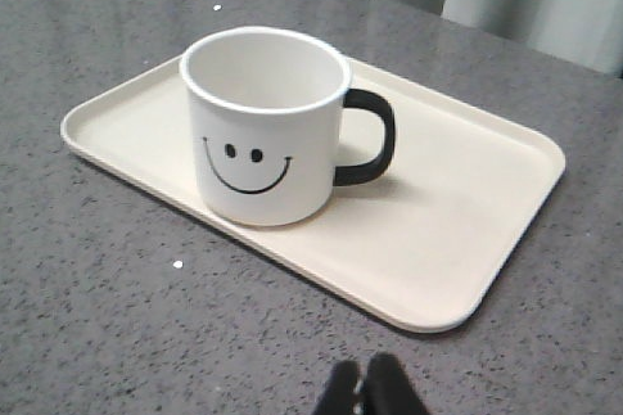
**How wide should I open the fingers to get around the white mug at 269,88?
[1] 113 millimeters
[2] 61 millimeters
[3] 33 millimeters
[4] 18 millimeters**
1

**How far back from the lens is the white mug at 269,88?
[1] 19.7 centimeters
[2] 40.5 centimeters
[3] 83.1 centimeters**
2

